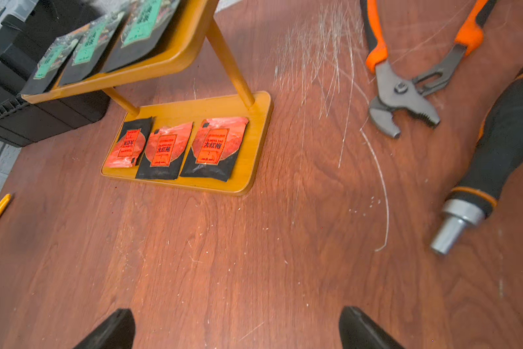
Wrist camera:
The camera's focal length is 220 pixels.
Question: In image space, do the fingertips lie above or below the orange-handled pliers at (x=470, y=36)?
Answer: below

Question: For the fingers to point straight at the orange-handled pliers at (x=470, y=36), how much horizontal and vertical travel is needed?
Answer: right 20.2 cm / up 11.6 cm

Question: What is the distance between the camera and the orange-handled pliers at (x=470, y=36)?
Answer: 19.5 cm

